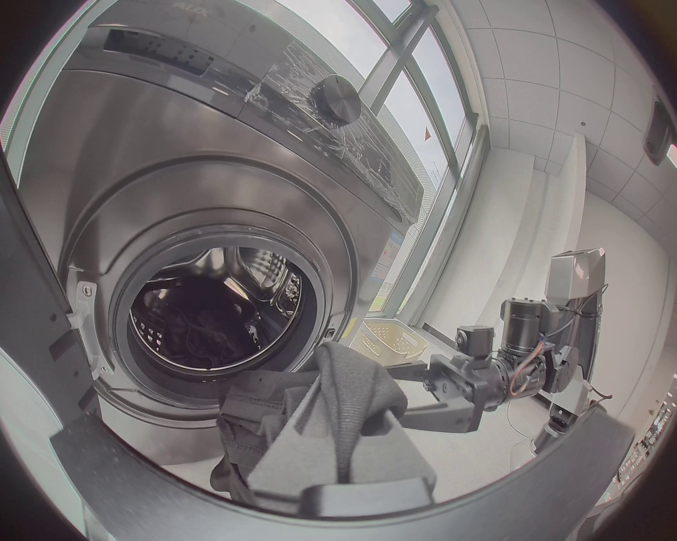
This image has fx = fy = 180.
Q: How much more depth does the spot at x=319, y=324 have than the spot at x=329, y=113?
A: about 6.9 inches
Q: How much more depth does the spot at x=389, y=219 have than the spot at x=209, y=165?
A: about 7.7 inches
Q: Depth estimate for the spot at x=465, y=163, please.
A: about 70.7 inches
Q: Tell me the distance between the camera and the spot at x=462, y=227.
A: about 79.0 inches
